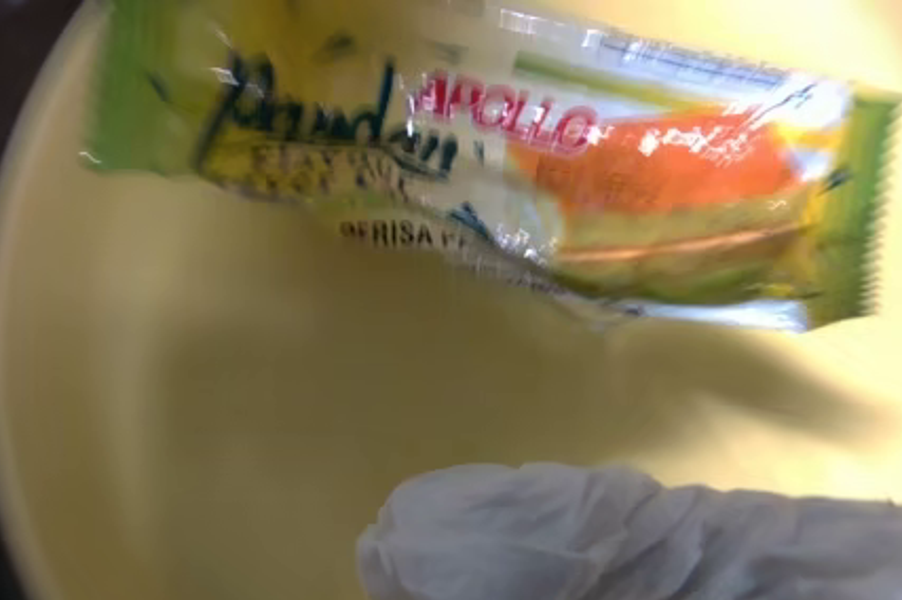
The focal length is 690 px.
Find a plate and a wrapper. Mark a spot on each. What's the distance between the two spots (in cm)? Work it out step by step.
Plate: pixel (237, 368), depth ≈ 12.3 cm
Wrapper: pixel (641, 172), depth ≈ 11.8 cm
Gap in the image plane ≈ 7.9 cm
Depth gap = 12.3 - 11.8 = 0.5 cm
Straight-line distance = √(gap in the image plane² + depth gap²) = √(7.9² + 0.5²) = 7.9 cm
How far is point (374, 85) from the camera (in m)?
0.111
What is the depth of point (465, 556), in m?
0.087
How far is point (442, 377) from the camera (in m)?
0.125
